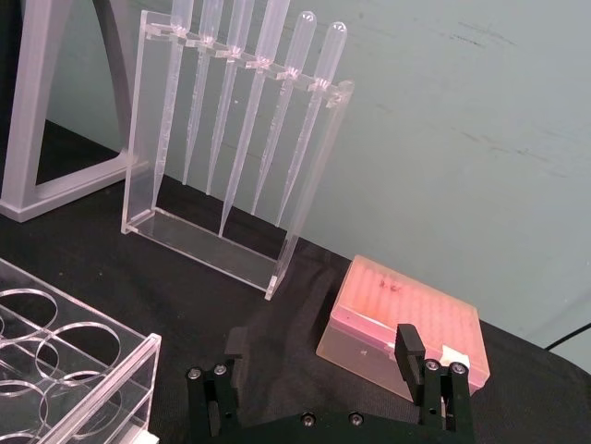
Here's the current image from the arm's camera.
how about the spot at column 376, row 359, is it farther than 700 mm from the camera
No

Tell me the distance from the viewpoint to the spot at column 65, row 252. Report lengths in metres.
0.31 m

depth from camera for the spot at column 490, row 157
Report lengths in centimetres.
66 cm

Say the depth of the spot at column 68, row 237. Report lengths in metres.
0.32 m

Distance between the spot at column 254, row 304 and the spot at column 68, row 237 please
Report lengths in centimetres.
18 cm

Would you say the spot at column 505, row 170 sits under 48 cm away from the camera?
No

